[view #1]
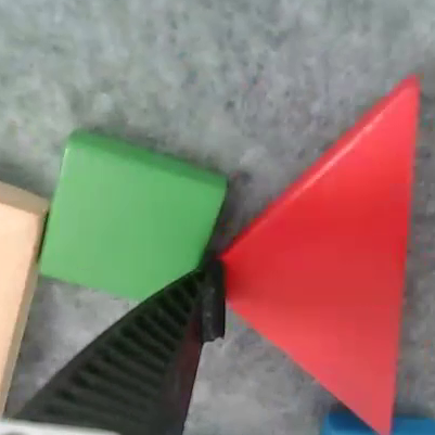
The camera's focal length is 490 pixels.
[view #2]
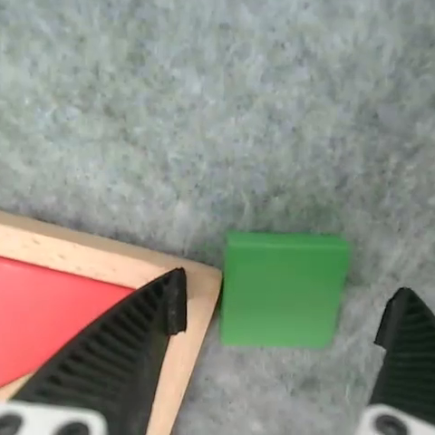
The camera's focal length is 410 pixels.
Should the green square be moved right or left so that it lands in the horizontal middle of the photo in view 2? Left.
